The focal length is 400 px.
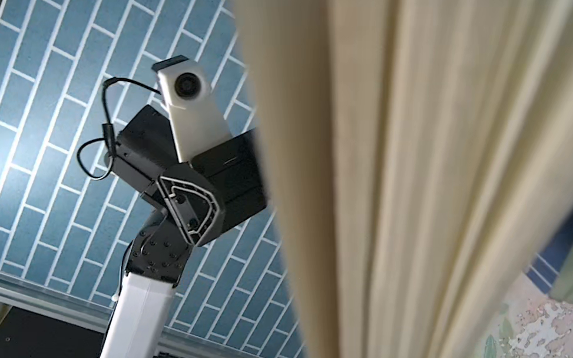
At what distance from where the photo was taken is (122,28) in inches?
28.46

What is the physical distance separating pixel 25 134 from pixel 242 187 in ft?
1.96

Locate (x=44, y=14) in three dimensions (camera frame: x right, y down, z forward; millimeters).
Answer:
(-376, -251, 720)

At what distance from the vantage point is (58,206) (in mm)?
845

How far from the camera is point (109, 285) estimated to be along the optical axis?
2.988 feet

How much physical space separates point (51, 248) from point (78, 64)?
0.34 m

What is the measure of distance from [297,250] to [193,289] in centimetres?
88.7

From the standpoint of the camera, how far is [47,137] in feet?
2.61

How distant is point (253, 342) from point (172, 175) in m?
0.71

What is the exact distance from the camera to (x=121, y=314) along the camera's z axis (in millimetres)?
474

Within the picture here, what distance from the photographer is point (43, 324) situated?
3.336 ft

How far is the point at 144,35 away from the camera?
2.383 ft

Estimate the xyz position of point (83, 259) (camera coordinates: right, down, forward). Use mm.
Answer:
(-380, 144, 888)

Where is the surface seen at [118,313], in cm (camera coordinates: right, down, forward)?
(-16.8, 13.0, 47.5)

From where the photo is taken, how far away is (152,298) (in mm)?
465

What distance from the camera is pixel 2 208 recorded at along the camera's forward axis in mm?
848
